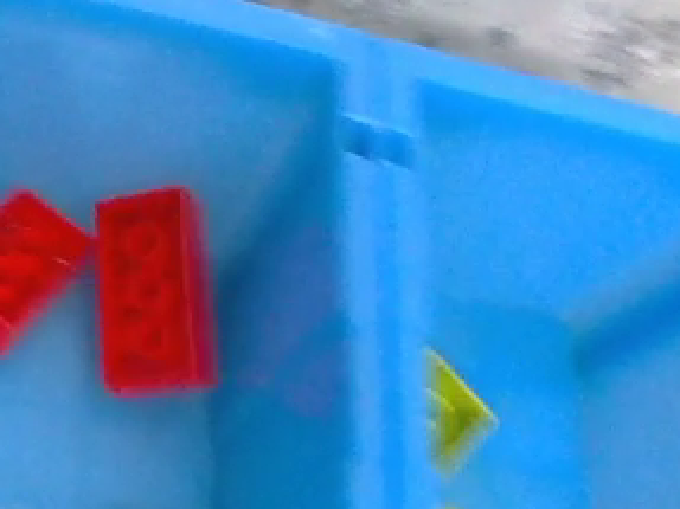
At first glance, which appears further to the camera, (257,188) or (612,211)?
(612,211)

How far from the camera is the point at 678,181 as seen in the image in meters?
0.316

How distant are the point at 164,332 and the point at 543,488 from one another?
16.1 cm

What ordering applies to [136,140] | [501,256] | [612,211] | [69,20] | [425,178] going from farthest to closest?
[501,256] → [612,211] → [425,178] → [136,140] → [69,20]

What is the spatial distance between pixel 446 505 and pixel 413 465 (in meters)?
0.132

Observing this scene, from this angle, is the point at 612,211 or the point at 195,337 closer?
the point at 195,337

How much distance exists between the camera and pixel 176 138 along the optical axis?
283 millimetres

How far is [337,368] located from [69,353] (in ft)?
0.394

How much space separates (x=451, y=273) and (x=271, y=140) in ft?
0.352

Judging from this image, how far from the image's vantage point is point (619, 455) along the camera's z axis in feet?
1.160

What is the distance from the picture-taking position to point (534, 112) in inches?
11.17

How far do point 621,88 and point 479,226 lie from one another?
6.84 inches

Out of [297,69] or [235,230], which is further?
[235,230]

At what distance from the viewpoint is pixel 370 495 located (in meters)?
0.204

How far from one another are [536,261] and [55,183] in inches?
6.94

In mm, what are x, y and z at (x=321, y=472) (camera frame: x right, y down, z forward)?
(-5, 52, 221)

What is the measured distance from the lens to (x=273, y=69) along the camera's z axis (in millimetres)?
262

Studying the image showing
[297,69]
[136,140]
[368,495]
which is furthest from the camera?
[136,140]

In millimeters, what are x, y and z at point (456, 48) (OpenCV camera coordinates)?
(52, -94, 455)

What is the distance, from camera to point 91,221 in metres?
0.317

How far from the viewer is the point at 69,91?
10.38 inches

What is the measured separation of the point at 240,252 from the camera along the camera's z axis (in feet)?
1.052

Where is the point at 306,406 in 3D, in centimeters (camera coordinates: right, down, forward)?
(-0.9, 3.9, 23.7)
